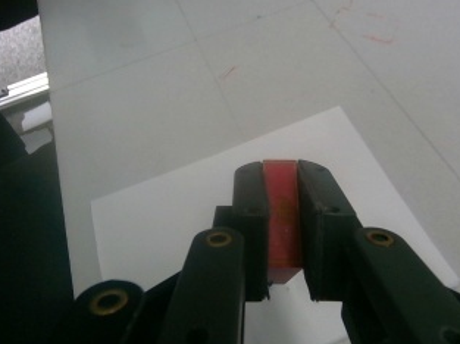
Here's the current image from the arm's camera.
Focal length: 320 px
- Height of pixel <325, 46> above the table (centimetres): 0.0
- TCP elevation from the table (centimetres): 5.0
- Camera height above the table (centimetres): 15.4
